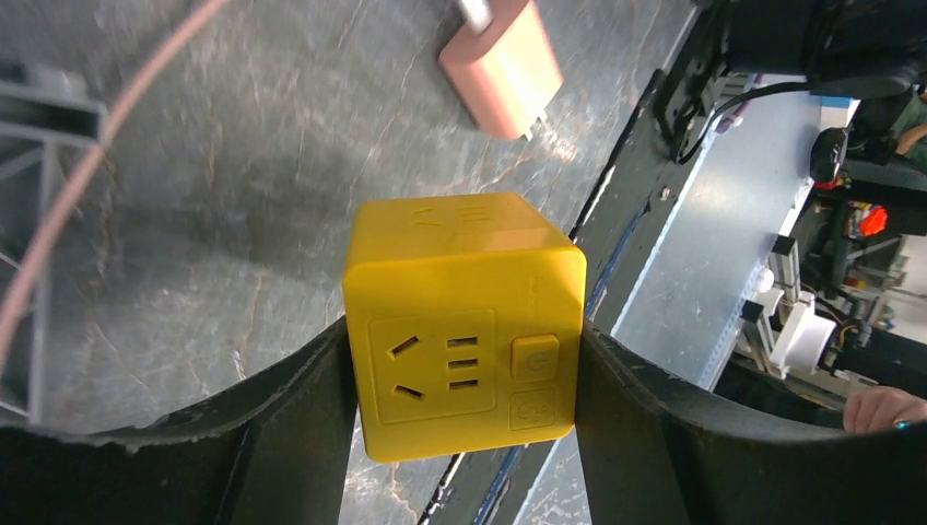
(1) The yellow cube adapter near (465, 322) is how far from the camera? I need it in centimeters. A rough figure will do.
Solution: About 11 cm
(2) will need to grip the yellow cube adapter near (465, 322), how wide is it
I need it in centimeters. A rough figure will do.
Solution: About 6 cm
